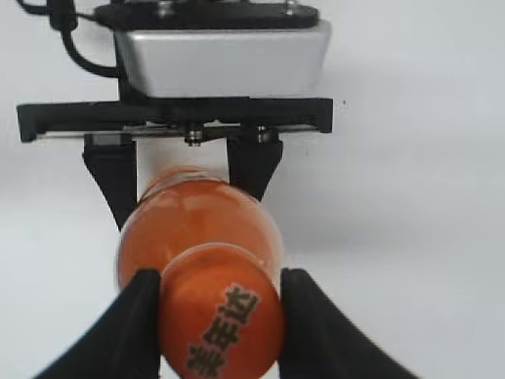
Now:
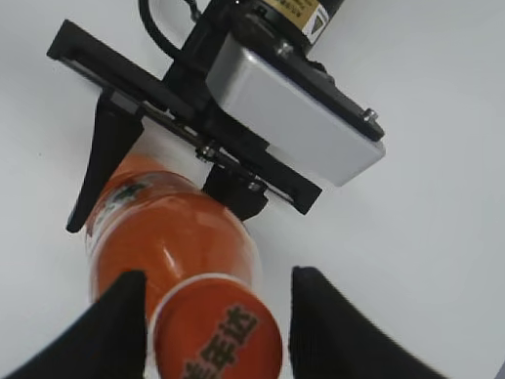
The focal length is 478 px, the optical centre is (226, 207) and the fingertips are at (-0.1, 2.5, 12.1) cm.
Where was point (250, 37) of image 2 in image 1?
[128, 19]
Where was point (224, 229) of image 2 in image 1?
[217, 205]
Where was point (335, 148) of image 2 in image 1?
[277, 61]
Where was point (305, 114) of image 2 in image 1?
[223, 51]
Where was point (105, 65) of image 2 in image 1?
[75, 119]
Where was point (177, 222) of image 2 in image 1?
[168, 214]
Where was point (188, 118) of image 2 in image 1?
[159, 118]
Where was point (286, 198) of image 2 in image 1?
[306, 128]
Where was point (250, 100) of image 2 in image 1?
[167, 72]
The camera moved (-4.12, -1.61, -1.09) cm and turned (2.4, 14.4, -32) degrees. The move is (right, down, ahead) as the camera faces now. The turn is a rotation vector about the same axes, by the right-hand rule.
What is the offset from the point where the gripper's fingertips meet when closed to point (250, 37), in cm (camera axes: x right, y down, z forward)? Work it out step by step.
Match in image 1: (128, 19)
Lens distortion: small
Without the rotation = (128, 19) rotated by (-2.4, -14.4, 32) degrees = (122, -26)
Disparity in x = 122 - 250 = -128 px
Pixels from centre = 122 - 226 = -104 px
Depth = (focal length * move right - pixels from centre * move ahead) / disparity = (478 * (-4.12) - (-104) * (-1.09)) / (-128) = (-1969.36 - 113.36) / (-128) = -2082.72 / (-128) = 16.3 cm
Right of the camera = (x - centre x) * depth / focal length = (250 - 226) * 16.3 / 478 = 0.8 cm
Down from the camera = (y - centre y) * depth / focal length = (37 - 207) * 16.3 / 478 = -5.8 cm
From the fingertips = (right, down, depth) - fingertips = (0.8, -5.8, 16.3) - (-0.1, 2.5, 12.1) = (0.9, -8.3, 4.2) cm
Would closing now pinch that exact spot? no
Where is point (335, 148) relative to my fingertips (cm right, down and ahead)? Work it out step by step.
Match in image 1: (277, 61)
Lens distortion: small
Without the rotation = (277, 61) rotated by (-2.4, -14.4, 32) degrees = (225, 99)
Disparity in x = 225 - 335 = -110 px
Pixels from centre = 225 - 226 = -1 px
Depth = (focal length * move right - pixels from centre * move ahead) / disparity = (478 * (-4.12) - (-1) * (-1.09)) / (-110) = (-1969.36 - 1.09) / (-110) = -1970.45 / (-110) = 17.9 cm
Right of the camera = (x - centre x) * depth / focal length = (335 - 226) * 17.9 / 478 = 4.1 cm
Down from the camera = (y - centre y) * depth / focal length = (148 - 207) * 17.9 / 478 = -2.2 cm
From the fingertips = (right, down, depth) - fingertips = (4.1, -2.2, 17.9) - (-0.1, 2.5, 12.1) = (4.2, -4.7, 5.8) cm
Would closing now pinch that exact spot? no
